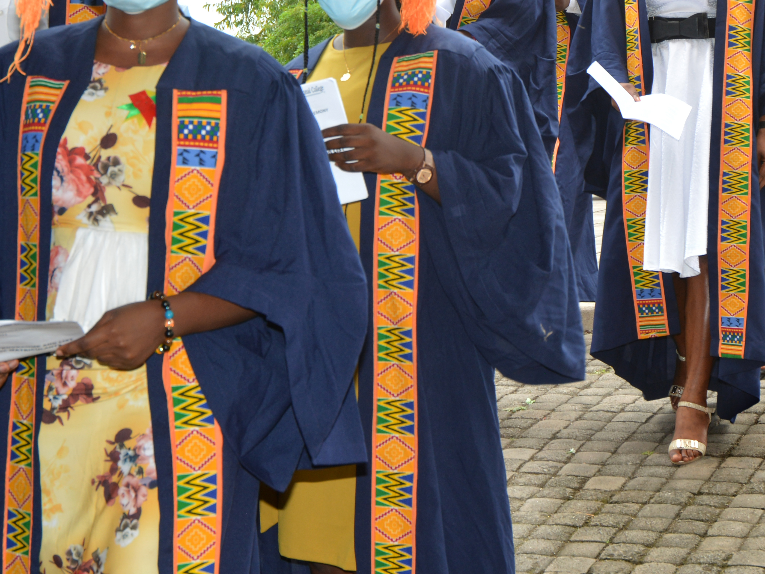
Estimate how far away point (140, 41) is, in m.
3.456
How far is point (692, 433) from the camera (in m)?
5.935
